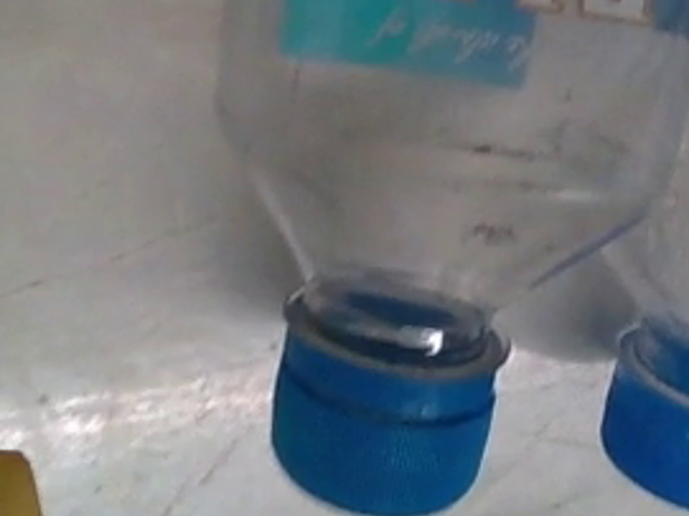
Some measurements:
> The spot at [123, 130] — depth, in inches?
5.9 inches from the camera.
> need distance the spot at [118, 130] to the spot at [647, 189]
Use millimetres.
About 77 millimetres apart.
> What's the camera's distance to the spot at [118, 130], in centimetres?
Depth: 14.9 centimetres.
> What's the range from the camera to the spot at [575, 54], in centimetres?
The camera is 10.6 centimetres from the spot at [575, 54].
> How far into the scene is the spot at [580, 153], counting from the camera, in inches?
Approximately 4.4 inches.
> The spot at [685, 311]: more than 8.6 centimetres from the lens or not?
Yes
